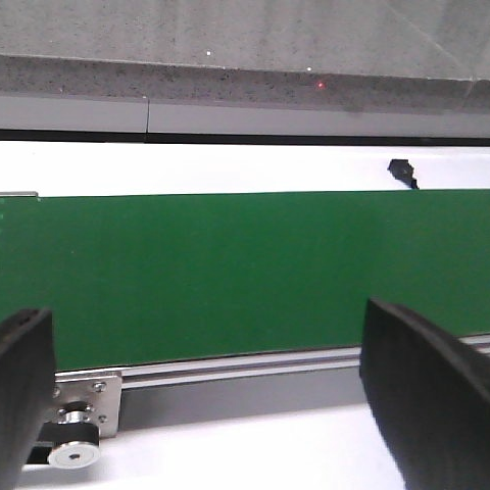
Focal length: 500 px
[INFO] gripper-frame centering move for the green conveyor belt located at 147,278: 4 cm to the left, 8 cm down
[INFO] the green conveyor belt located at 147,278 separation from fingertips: 22 cm
